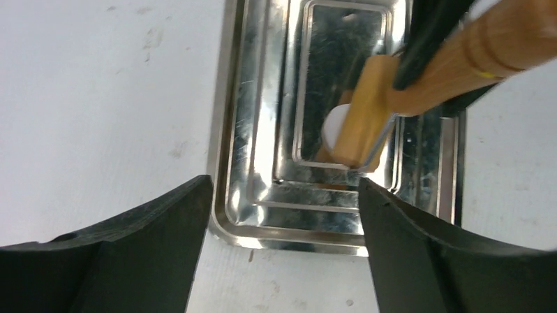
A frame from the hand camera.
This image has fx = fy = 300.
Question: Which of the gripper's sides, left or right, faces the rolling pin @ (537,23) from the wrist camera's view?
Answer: Right.

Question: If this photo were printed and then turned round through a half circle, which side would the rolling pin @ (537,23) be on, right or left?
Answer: Left.

